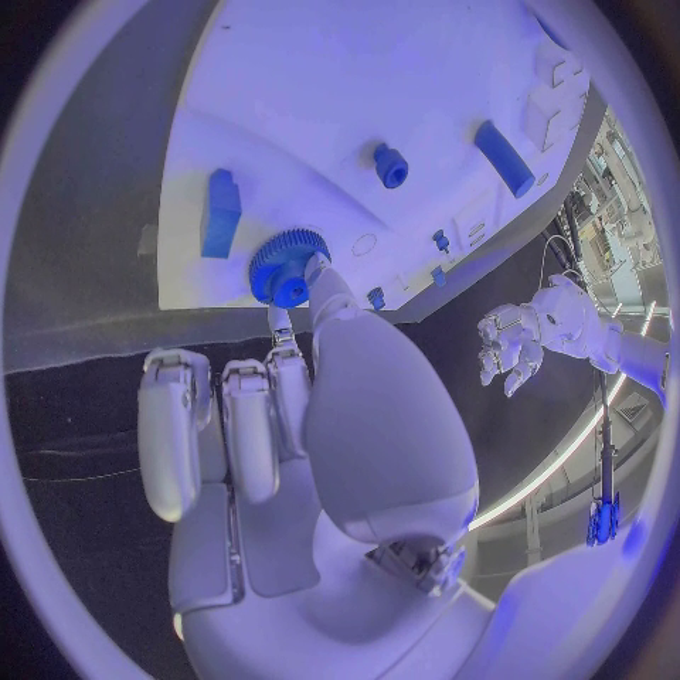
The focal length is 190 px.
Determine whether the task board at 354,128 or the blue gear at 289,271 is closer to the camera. task board
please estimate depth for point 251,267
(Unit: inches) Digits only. 4.6
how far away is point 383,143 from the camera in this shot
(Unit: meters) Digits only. 0.068
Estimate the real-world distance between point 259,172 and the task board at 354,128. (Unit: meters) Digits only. 0.044
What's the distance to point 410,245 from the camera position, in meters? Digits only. 0.183
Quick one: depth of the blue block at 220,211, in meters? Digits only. 0.054
